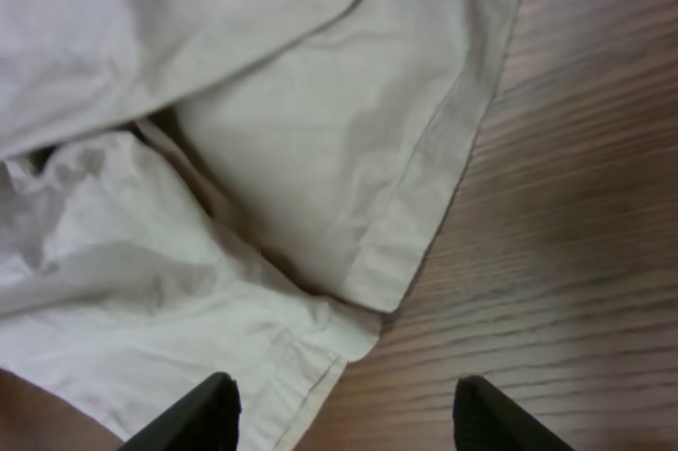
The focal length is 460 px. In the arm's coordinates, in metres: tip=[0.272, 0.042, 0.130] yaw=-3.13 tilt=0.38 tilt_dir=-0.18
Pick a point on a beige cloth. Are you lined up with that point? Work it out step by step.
Beige cloth: pixel (86, 257)
Spot straight below the gripper: (454, 209)
Offset right in the image: about -0.239 m
Offset up in the image: about -0.058 m
Image right, in the arm's axes = (cos(yaw), sin(yaw)) = (cos(-3.13), sin(-3.13)) = (-1.000, -0.012)
Image up, in the arm's axes = (-sin(yaw), cos(yaw)) = (0.012, -1.000)
Move = offset right * image right + offset up * image up = -0.239 * (-1.000, -0.012) + (-0.058) * (0.012, -1.000) = (0.238, 0.061) m
Goal = tip + move = (0.272, 0.042) + (0.238, 0.061) = (0.510, 0.103) m
Distance to move = sqrt(0.238^2 + 0.061^2) = 0.246 m
Lined up (within 0.02 m)? 0.246 >= 0.02, so no
